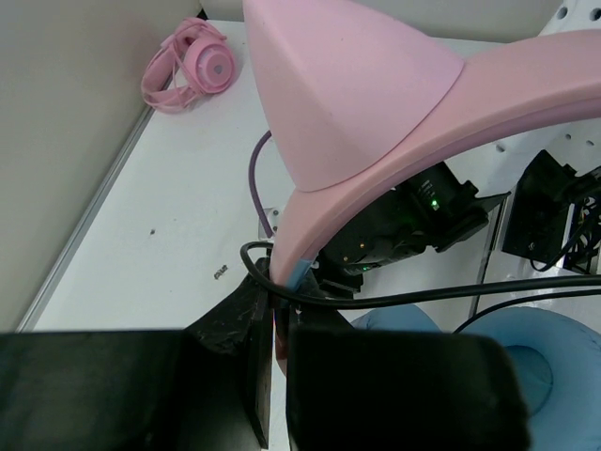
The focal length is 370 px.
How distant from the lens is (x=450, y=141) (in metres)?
0.077

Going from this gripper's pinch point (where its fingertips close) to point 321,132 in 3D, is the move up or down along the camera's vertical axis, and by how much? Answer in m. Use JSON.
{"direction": "up", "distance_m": 0.039}

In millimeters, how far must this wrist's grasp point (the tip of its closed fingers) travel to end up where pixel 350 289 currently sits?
319

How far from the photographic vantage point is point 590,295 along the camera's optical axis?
0.474 m

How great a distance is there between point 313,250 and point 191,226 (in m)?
0.603

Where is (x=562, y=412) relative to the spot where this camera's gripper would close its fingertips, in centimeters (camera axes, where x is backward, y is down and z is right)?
(-0.4, 6.0, 11.6)

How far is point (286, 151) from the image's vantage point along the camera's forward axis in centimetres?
9.9

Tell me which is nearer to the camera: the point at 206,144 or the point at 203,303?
the point at 203,303

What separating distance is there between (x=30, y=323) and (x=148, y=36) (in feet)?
2.046

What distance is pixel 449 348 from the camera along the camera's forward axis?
0.033 metres

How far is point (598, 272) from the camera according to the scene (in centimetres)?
48.4

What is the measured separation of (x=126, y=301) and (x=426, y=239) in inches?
20.83

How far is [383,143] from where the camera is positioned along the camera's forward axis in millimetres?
81

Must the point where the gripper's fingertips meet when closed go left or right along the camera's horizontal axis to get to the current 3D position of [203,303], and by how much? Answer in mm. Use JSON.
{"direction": "left", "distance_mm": 155}

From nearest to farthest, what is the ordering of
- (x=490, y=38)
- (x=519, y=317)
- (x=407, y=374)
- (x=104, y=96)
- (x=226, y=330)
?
(x=407, y=374) → (x=226, y=330) → (x=519, y=317) → (x=490, y=38) → (x=104, y=96)

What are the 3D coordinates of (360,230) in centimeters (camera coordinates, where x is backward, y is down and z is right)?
(-32.3, 0.2, 5.2)

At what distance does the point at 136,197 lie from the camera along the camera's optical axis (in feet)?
2.379

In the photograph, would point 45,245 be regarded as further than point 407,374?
Yes

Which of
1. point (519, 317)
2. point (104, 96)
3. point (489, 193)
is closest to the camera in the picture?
point (519, 317)

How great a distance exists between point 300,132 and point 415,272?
1.626 ft

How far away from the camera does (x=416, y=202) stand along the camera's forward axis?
0.362 m

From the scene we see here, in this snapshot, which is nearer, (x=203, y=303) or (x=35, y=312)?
(x=203, y=303)

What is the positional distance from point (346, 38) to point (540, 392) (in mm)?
170

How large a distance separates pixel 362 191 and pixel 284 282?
42 mm

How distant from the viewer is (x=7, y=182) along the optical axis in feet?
1.985

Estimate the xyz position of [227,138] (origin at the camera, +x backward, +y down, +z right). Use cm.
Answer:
(-72.6, -17.8, -14.3)

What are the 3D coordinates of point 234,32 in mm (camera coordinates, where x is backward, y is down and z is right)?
(-834, -447, -151)
